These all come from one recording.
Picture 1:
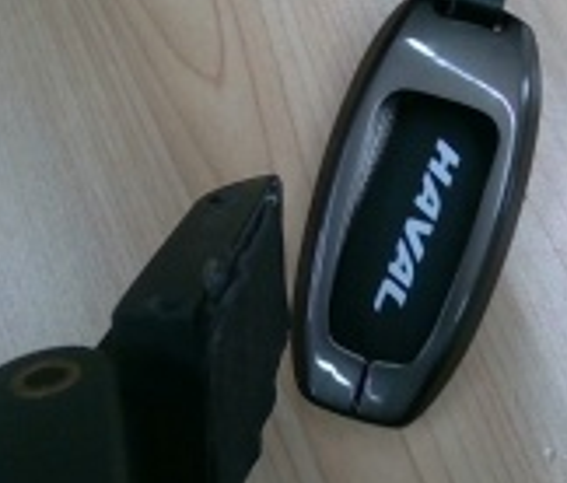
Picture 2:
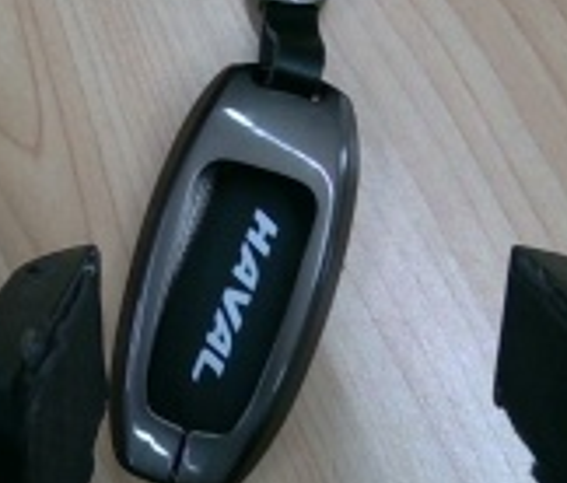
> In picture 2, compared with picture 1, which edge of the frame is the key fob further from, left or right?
Right.
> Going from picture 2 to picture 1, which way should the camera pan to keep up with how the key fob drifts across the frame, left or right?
Right.
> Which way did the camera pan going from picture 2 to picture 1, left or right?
Left.
